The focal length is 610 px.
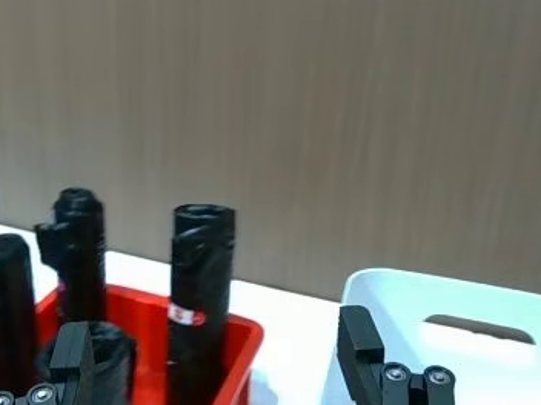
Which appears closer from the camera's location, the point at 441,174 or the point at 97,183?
the point at 441,174

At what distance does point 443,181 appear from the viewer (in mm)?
566

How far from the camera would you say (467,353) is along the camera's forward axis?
1.597 ft

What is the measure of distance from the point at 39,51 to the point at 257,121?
0.836ft

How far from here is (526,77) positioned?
0.507 m

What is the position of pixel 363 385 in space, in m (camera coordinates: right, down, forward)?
(0.021, 0.043, 0.149)

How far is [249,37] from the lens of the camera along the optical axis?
1.830 ft

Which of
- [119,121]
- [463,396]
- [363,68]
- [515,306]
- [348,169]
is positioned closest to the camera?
[515,306]

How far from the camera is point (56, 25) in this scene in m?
0.606

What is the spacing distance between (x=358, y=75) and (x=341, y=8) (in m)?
0.062

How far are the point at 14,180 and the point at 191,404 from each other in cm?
38.9

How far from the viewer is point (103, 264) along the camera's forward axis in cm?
46.3

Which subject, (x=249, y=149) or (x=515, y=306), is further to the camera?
(x=249, y=149)

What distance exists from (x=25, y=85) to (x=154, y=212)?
204 mm

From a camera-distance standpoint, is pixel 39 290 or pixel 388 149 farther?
pixel 39 290

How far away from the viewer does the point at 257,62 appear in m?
0.565

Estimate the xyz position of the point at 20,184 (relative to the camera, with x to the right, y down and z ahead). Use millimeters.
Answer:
(-299, -20, 699)

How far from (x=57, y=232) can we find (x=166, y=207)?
0.747ft

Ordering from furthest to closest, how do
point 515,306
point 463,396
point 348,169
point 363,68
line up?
point 348,169
point 363,68
point 463,396
point 515,306

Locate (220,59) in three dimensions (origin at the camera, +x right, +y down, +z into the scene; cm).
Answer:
(-4.8, -13.9, 57.4)

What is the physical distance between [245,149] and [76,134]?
7.74 inches

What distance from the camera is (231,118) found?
1.958 feet

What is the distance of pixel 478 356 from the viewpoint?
48.6cm
